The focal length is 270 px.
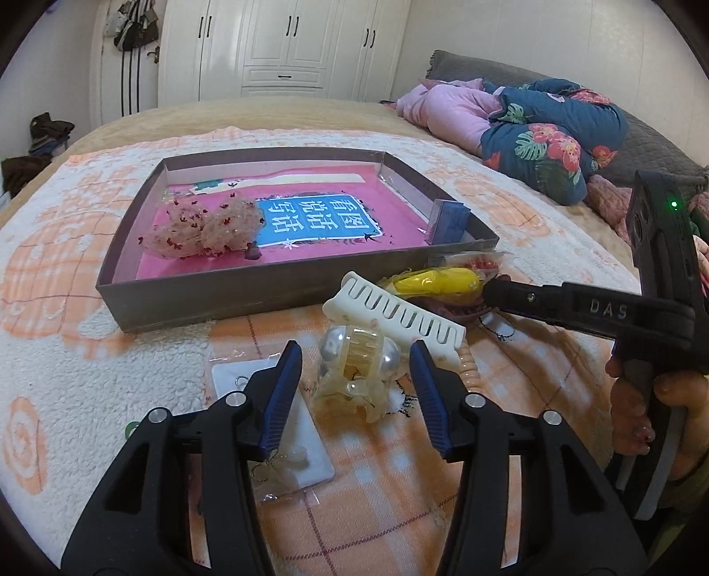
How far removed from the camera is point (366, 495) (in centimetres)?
9.0

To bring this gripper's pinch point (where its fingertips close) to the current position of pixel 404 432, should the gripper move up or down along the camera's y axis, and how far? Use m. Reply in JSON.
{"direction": "down", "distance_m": 0.038}

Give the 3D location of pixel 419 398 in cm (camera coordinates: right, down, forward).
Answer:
(2.5, 4.4, 9.5)

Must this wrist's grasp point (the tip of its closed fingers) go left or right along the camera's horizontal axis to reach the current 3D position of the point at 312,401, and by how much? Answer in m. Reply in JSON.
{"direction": "left", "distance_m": 0.019}

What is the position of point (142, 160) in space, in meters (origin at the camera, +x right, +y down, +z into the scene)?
(-0.355, -0.205, 0.322)

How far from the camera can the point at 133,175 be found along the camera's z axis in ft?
0.91

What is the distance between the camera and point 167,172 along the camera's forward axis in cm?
24.9

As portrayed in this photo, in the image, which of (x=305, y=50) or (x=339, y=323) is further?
(x=305, y=50)

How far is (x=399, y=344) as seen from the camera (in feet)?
0.40

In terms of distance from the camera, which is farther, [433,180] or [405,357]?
[433,180]

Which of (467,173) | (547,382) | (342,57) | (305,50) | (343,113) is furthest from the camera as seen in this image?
(342,57)

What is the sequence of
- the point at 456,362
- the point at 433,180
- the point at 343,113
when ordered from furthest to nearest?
the point at 343,113 → the point at 433,180 → the point at 456,362

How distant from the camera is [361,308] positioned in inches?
5.06

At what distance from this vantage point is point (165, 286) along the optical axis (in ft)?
0.38

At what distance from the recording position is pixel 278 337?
0.15m

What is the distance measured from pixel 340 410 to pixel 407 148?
1.943ft

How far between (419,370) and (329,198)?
23.0cm

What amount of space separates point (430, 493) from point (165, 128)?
0.87 metres

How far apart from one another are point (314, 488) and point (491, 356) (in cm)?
13.4

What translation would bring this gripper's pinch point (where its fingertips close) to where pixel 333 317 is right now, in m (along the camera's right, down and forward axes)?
(-0.010, -0.018, -0.001)

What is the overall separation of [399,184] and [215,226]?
0.25 m

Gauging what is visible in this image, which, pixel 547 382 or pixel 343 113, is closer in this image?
pixel 547 382

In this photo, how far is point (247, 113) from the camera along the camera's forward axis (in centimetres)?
72.1

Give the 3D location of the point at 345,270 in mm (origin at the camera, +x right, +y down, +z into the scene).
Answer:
(-5, -7, 161)

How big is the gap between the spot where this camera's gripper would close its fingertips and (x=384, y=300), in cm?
3.0

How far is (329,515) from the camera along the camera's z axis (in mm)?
80

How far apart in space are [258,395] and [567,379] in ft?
0.67
